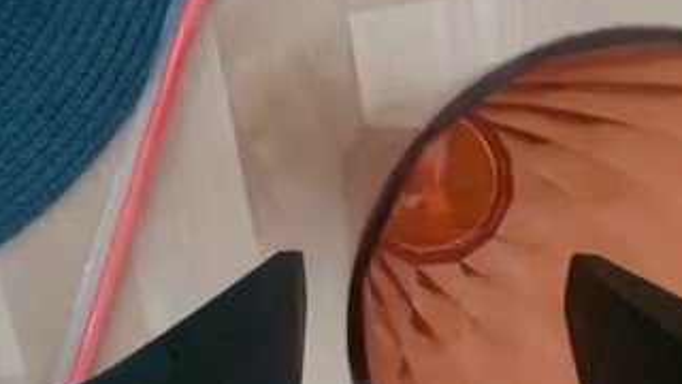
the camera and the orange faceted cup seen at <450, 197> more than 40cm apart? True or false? false
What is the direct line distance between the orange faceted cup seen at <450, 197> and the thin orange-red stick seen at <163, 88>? 12.9cm
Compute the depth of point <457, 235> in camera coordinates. 16.6cm
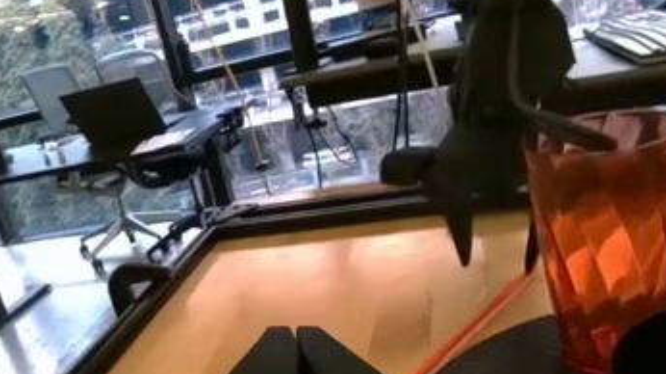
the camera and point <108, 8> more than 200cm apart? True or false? true
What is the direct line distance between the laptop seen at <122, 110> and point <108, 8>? 142.7cm
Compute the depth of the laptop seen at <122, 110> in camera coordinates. 226.2cm
